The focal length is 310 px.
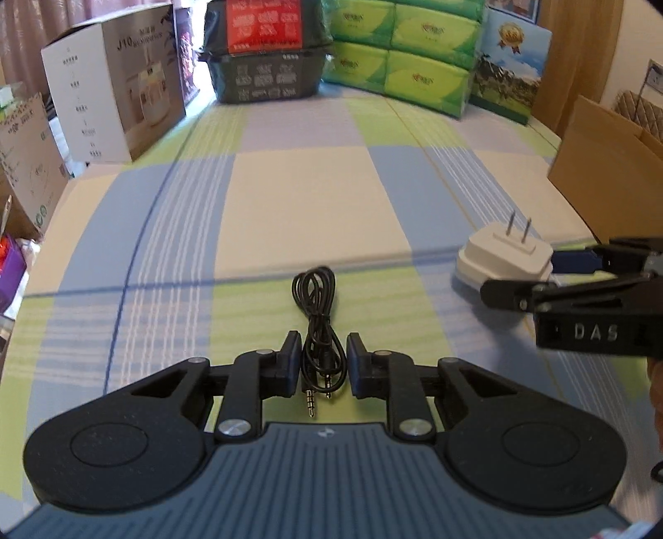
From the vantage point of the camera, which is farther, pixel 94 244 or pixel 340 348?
pixel 94 244

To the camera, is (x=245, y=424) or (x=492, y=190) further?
(x=492, y=190)

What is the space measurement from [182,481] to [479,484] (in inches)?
2.08

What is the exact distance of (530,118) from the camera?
48.5 cm

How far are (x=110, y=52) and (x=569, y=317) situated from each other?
16.27 inches

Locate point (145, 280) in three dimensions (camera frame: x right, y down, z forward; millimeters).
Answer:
(-133, 13, 201)

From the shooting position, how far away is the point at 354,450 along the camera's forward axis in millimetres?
53

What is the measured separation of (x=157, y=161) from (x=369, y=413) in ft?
1.094

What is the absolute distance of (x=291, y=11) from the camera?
315mm

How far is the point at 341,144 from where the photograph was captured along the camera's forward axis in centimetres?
33.5

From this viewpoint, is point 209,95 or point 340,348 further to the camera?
point 209,95

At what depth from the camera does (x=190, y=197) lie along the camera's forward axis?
0.264 m

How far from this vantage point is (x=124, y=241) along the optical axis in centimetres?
22.6

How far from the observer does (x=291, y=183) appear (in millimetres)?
280

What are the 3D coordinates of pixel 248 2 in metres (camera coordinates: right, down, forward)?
(-0.103, -0.348, 0.294)

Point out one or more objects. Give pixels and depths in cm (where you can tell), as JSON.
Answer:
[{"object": "coiled black audio cable", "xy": [314, 290]}, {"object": "checked tablecloth", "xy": [307, 199], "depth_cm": 26.5}, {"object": "charger", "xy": [504, 257], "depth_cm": 16.9}]

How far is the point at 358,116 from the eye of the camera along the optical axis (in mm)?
393
